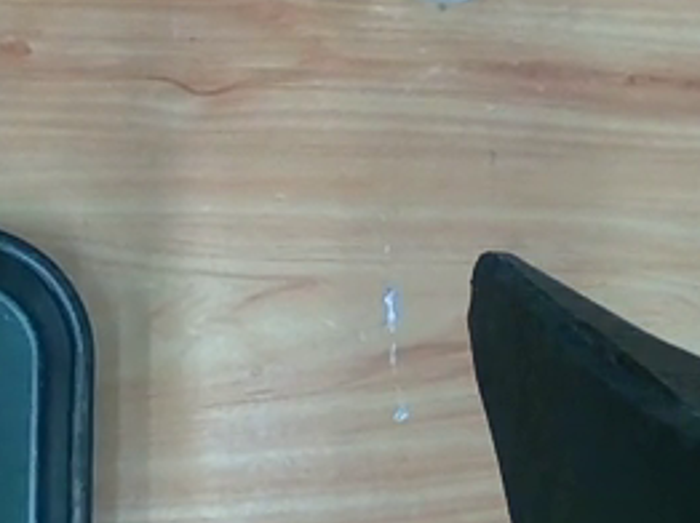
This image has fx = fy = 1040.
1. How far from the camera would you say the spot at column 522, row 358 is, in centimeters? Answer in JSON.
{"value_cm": 13.4}
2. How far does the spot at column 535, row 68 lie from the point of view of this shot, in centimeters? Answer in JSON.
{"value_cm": 35.7}
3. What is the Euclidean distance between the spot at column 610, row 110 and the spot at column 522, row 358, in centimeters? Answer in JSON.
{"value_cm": 24.7}
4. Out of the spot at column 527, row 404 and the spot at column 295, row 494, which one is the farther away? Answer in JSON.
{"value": "spot at column 295, row 494"}
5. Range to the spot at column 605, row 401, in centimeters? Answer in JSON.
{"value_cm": 10.8}
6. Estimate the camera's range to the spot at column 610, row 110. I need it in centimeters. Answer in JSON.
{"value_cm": 36.4}
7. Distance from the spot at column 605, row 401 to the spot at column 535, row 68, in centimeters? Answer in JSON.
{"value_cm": 26.4}
